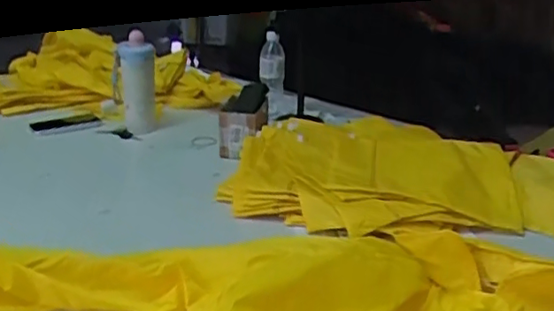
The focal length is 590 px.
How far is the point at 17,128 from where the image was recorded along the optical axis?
4.406 ft

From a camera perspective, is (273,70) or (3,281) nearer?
(3,281)

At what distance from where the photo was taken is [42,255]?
0.757m

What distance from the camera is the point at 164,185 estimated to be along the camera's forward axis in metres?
1.290

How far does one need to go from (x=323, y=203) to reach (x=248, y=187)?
0.454 feet

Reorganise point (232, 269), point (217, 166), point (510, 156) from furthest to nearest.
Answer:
point (217, 166), point (510, 156), point (232, 269)

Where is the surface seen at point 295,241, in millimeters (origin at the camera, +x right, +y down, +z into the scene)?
(23, 108, 733)

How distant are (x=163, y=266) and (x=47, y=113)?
3.388ft

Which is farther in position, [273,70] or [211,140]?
[273,70]

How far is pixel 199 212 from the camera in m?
1.238

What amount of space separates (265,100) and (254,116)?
12.9 centimetres

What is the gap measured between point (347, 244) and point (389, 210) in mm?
274

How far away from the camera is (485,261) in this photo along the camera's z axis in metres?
0.767

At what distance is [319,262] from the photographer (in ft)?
2.170

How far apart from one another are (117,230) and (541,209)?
0.877 metres

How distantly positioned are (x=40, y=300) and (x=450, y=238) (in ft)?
1.719

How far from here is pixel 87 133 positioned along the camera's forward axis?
1399mm

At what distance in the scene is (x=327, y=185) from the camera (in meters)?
1.018

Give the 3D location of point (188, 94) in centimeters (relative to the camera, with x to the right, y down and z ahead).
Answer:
(-24.8, -17.1, 163.3)

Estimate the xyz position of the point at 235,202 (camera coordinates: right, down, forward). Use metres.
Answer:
(-0.070, 0.081, 1.003)

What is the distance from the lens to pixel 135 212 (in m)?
1.298

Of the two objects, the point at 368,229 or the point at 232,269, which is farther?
the point at 368,229

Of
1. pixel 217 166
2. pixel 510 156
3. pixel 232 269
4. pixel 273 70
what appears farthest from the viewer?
pixel 273 70
